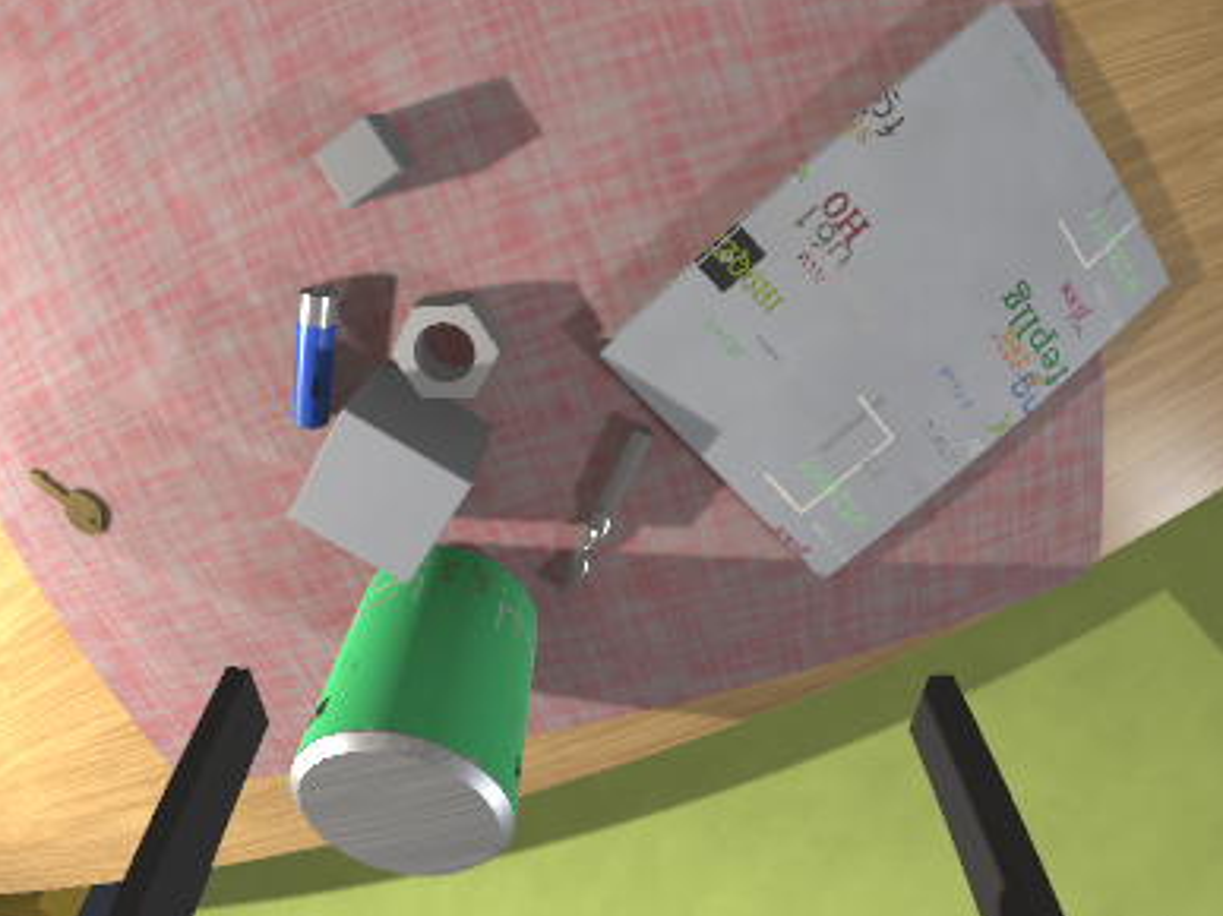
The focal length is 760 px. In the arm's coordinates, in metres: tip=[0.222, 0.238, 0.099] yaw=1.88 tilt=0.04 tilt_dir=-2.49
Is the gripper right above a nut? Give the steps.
Nut: pixel (428, 364)
Where the gripper would land: (599, 351)
Offset right in the image ~ -0.058 m
Offset up in the image ~ -0.002 m
Image right, in the arm's axes = (cos(yaw), sin(yaw)) = (cos(1.88), sin(1.88)) = (-0.304, 0.953)
Image up, in the arm's axes = (-sin(yaw), cos(yaw)) = (-0.953, -0.304)
Move = offset right * image right + offset up * image up = -0.058 * (-0.304, 0.953) + (-0.002) * (-0.953, -0.304) = (0.020, -0.055) m
Target = tip + move = (0.222, 0.238) + (0.020, -0.055) = (0.242, 0.183) m
Distance to move = sqrt(0.020**2 + (-0.055)**2) = 0.059 m
Lined up (within 0.02 m)? 0.059 >= 0.02, so no
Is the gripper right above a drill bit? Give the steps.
Drill bit: pixel (608, 503)
Where the gripper would land: (599, 351)
Offset right in the image ~ 0.004 m
Offset up in the image ~ -0.056 m
Image right, in the arm's axes = (cos(yaw), sin(yaw)) = (cos(1.88), sin(1.88)) = (-0.304, 0.953)
Image up, in the arm's axes = (-sin(yaw), cos(yaw)) = (-0.953, -0.304)
Move = offset right * image right + offset up * image up = 0.004 * (-0.304, 0.953) + (-0.056) * (-0.953, -0.304) = (0.052, 0.021) m
Target = tip + move = (0.222, 0.238) + (0.052, 0.021) = (0.274, 0.259) m
Distance to move = sqrt(0.052**2 + 0.021**2) = 0.056 m
Lined up (within 0.02 m)? 0.056 >= 0.02, so no
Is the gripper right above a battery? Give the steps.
Battery: pixel (314, 355)
Where the gripper would land: (599, 351)
Offset right in the image ~ -0.099 m
Offset up in the image ~ 0.003 m
Image right, in the arm's axes = (cos(yaw), sin(yaw)) = (cos(1.88), sin(1.88)) = (-0.304, 0.953)
Image up, in the arm's axes = (-sin(yaw), cos(yaw)) = (-0.953, -0.304)
Move = offset right * image right + offset up * image up = -0.099 * (-0.304, 0.953) + 0.003 * (-0.953, -0.304) = (0.027, -0.095) m
Target = tip + move = (0.222, 0.238) + (0.027, -0.095) = (0.249, 0.143) m
Distance to move = sqrt(0.027**2 + (-0.095)**2) = 0.099 m
Lined up (within 0.02 m)? 0.099 >= 0.02, so no
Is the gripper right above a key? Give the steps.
Key: pixel (74, 503)
Where the gripper would land: (599, 351)
Offset right in the image ~ -0.240 m
Offset up in the image ~ -0.067 m
Image right, in the arm's axes = (cos(yaw), sin(yaw)) = (cos(1.88), sin(1.88)) = (-0.304, 0.953)
Image up, in the arm's axes = (-sin(yaw), cos(yaw)) = (-0.953, -0.304)
Move = offset right * image right + offset up * image up = -0.240 * (-0.304, 0.953) + (-0.067) * (-0.953, -0.304) = (0.137, -0.208) m
Target = tip + move = (0.222, 0.238) + (0.137, -0.208) = (0.359, 0.030) m
Distance to move = sqrt(0.137**2 + (-0.208)**2) = 0.249 m
Lined up (within 0.02 m)? 0.249 >= 0.02, so no
